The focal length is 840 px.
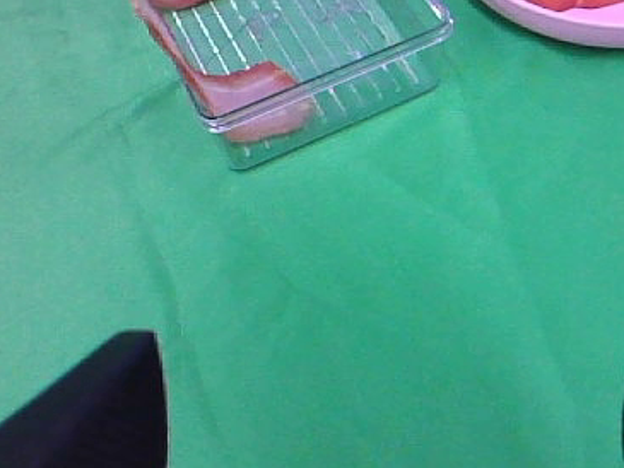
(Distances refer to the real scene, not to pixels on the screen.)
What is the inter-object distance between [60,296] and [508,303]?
0.678 feet

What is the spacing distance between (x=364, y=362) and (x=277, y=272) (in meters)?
0.062

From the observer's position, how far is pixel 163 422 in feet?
0.408

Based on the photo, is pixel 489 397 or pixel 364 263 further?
pixel 364 263

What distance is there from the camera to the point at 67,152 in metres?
0.453

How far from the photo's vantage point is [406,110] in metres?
0.441

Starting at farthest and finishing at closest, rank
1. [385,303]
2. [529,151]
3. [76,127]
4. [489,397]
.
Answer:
[76,127], [529,151], [385,303], [489,397]

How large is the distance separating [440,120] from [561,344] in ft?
0.441

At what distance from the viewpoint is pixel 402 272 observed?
0.393 meters

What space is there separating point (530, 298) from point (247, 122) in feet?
0.508

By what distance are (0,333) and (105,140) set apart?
11.1 cm

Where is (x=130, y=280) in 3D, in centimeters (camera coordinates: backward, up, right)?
(-40.9, -2.1, -8.4)

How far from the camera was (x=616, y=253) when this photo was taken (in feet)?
1.261

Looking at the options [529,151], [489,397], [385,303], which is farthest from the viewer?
[529,151]

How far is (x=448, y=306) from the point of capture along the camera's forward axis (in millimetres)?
381

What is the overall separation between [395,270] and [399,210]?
33 millimetres

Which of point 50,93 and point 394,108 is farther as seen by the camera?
point 50,93

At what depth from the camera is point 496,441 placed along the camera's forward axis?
34.9 cm

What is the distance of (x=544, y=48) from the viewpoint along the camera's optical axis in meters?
0.451

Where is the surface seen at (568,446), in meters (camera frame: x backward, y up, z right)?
(-0.345, -0.086, 0.104)

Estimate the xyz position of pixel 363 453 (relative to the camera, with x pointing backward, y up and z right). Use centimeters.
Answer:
(-35.4, -8.9, 2.1)

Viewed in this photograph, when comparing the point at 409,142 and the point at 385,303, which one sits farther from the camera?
the point at 409,142

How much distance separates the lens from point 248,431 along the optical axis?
0.365 meters
